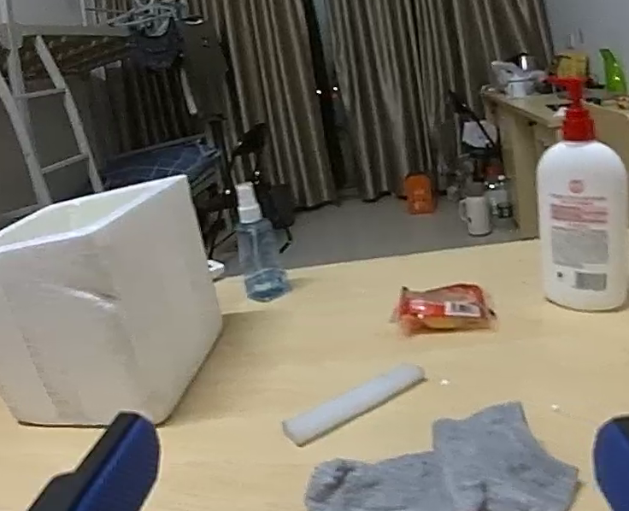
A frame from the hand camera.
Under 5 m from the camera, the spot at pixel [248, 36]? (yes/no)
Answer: yes
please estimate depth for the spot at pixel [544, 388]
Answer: 0.33 m
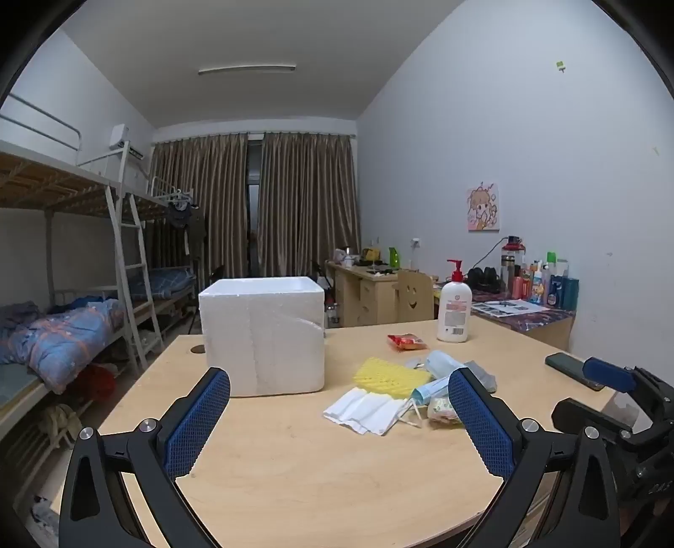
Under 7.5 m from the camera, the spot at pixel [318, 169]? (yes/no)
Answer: yes
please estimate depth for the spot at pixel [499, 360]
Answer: 0.46 m
